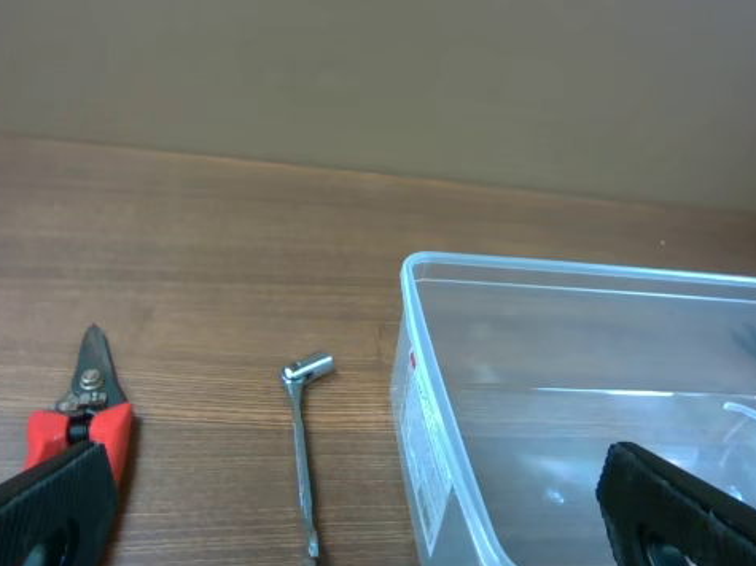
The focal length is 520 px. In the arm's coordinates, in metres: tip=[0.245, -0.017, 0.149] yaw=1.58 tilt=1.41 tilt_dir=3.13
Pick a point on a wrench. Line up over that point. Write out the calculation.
Wrench: pixel (304, 477)
Where the gripper would land: below the picture
Error right in the picture ≈ -0.004 m
Error up in the picture ≈ 0.105 m
Picture right, in the arm's axes = (cos(yaw), sin(yaw)) = (cos(1.58), sin(1.58)) = (-0.009, 1.000)
Picture up, in the arm's axes = (-sin(yaw), cos(yaw)) = (-1.000, -0.009)
Move = error right × picture right + error up × picture up = -0.004 × (-0.009, 1.000) + 0.105 × (-1.000, -0.009) = (-0.105, -0.005) m
Goal = tip + move = (0.245, -0.017) + (-0.105, -0.005) = (0.140, -0.022) m
Length of the move = √((-0.105)² + (-0.005)²) = 0.105 m
Already lined up (within 0.02 m)? 0.105 ≥ 0.02, so no
